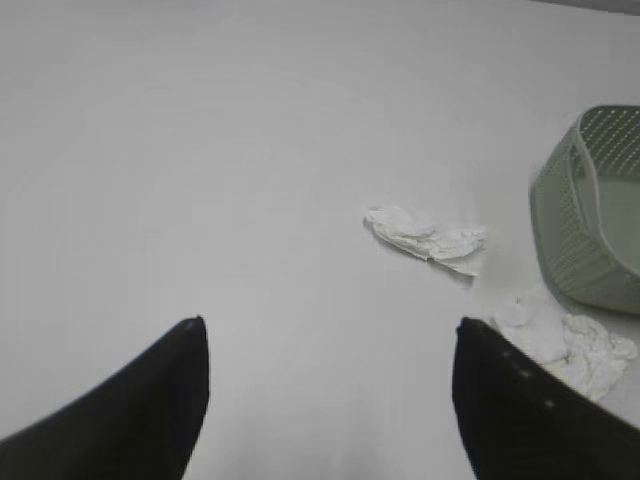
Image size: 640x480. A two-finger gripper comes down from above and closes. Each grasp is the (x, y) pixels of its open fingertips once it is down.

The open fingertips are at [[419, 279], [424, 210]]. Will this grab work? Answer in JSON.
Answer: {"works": true}

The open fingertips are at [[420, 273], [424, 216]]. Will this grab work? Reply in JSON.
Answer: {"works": true}

